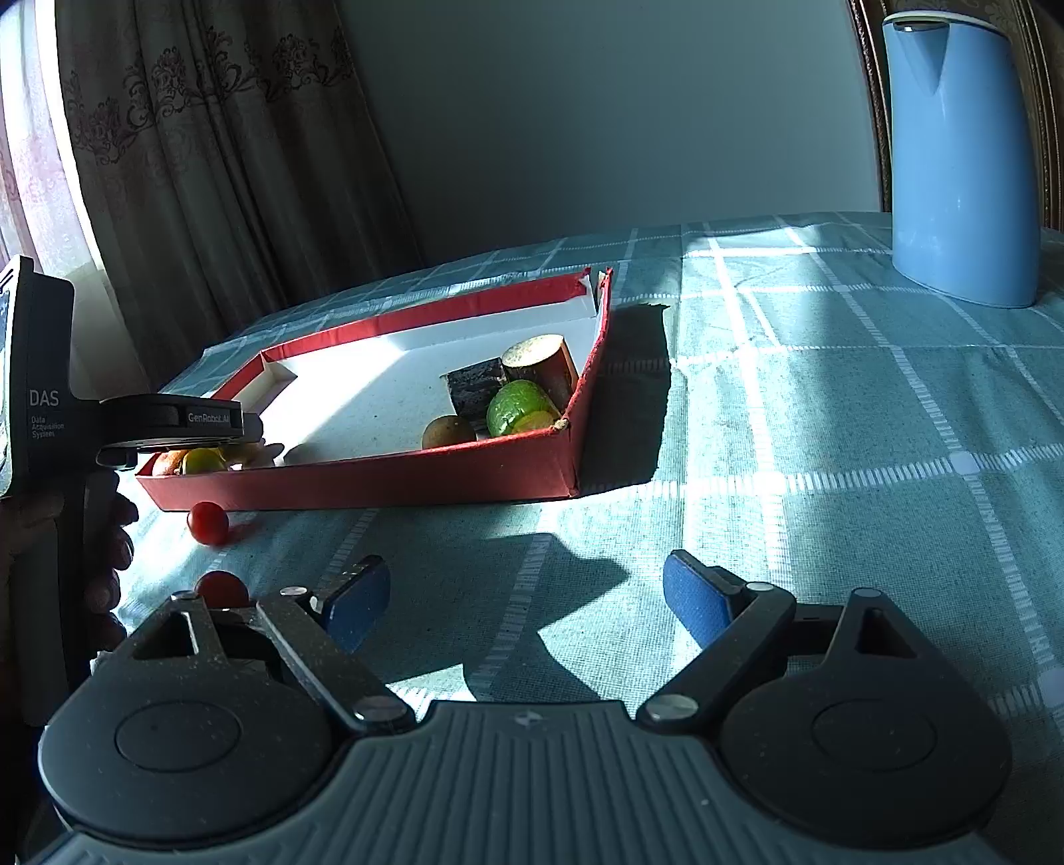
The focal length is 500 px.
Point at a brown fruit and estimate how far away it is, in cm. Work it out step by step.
Location: (445, 430)
Edges: (423, 434), (471, 426)
Size in pixels = √((471 − 423)² + (434 − 426)²) = 49 px
Real size ≈ 2.4 cm
Distance = focal length × real size / size in pixels = 500 × 2.4 / 49 = 24.5 cm
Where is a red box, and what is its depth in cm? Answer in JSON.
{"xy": [537, 464], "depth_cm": 19.7}
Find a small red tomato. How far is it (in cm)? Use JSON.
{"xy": [208, 523], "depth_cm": 23.6}
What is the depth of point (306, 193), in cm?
107.2
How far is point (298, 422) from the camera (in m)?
0.341
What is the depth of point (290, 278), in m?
1.053
